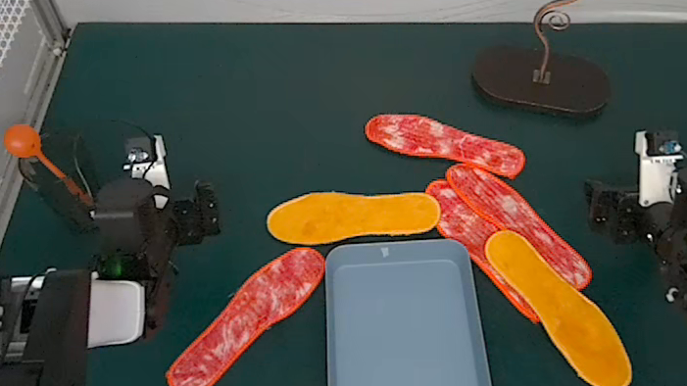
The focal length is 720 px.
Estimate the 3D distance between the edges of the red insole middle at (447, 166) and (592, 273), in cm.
24.3
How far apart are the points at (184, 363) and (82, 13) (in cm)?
66.3
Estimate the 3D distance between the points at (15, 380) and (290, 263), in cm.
50.5
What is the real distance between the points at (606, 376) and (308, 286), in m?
0.381
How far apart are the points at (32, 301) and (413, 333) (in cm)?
49.2
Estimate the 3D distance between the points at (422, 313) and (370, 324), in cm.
6.8
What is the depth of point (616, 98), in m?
1.145
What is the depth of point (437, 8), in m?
1.253
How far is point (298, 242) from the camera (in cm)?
97.1
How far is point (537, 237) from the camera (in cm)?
98.3
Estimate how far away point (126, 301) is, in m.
0.670
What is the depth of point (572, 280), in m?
0.938
